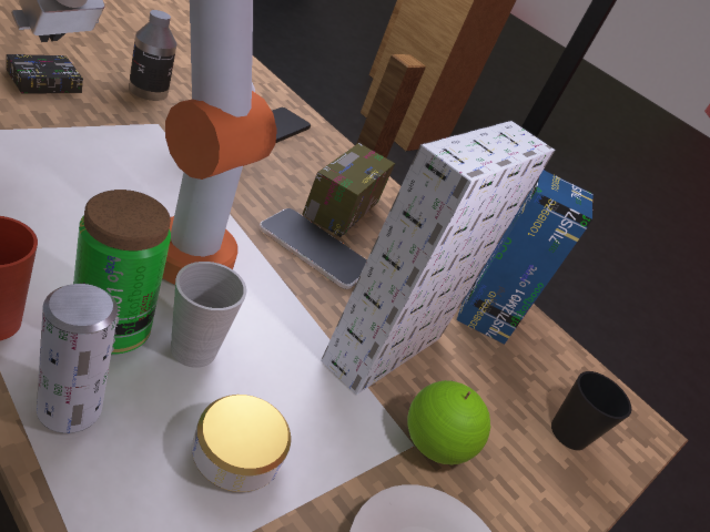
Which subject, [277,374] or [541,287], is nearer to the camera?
[277,374]

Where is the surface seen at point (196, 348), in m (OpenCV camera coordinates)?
(-0.155, 0.081, 0.623)

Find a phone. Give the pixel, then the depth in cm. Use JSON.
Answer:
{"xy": [314, 247], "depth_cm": 85.4}

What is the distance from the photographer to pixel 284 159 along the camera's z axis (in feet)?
3.343

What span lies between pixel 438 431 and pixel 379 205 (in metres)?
0.473

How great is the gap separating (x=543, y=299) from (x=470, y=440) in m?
1.570

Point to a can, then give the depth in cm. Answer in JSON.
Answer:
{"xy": [241, 442], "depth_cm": 55.7}

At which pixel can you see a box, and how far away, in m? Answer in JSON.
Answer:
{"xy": [527, 256], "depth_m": 0.772}

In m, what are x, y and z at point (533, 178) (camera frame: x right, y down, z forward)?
(0.182, -0.089, 0.652)

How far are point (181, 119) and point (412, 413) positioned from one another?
37.1cm

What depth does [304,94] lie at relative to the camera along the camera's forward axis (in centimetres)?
267.4

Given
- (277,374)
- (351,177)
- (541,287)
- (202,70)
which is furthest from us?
(351,177)

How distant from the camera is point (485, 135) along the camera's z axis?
60.8cm

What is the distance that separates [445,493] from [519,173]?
31.4 centimetres

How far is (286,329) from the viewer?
2.397 ft

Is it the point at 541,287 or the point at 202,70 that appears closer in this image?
the point at 202,70

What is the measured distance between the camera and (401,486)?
0.600 metres

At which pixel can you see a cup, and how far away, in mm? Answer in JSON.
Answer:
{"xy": [584, 417], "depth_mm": 707}

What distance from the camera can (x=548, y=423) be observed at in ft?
2.498

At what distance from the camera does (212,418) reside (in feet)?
1.855

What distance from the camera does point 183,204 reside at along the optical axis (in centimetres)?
68.6
